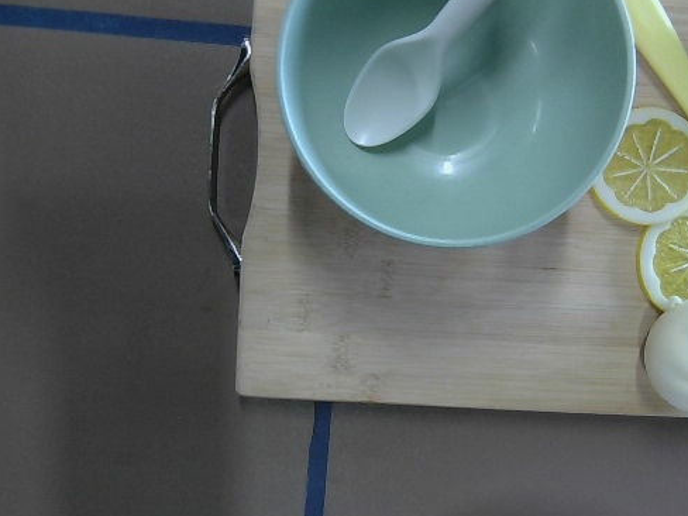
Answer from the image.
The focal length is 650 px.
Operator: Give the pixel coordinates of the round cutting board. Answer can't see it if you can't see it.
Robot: can't see it
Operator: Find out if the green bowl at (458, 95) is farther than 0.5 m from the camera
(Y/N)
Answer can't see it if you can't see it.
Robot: N
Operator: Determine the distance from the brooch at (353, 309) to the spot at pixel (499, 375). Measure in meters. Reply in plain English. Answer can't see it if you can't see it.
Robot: can't see it
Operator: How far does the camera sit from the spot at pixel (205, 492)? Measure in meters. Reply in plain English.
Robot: That's 0.34 m.
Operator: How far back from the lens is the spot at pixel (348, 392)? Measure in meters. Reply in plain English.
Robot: 0.33 m from the camera.
